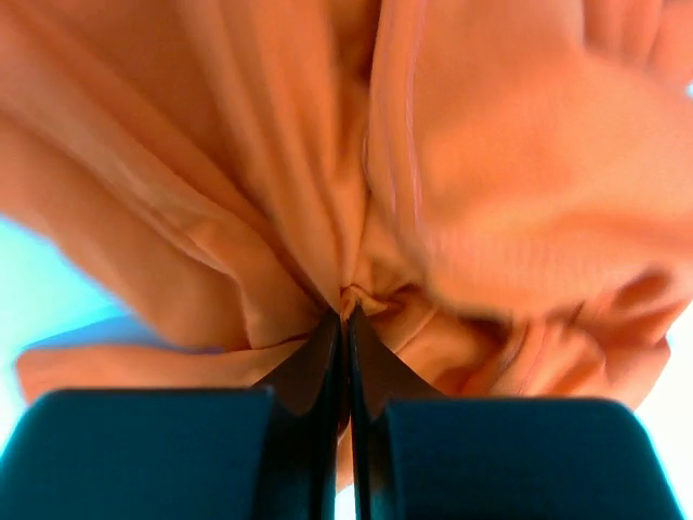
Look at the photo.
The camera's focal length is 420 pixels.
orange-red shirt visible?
yes

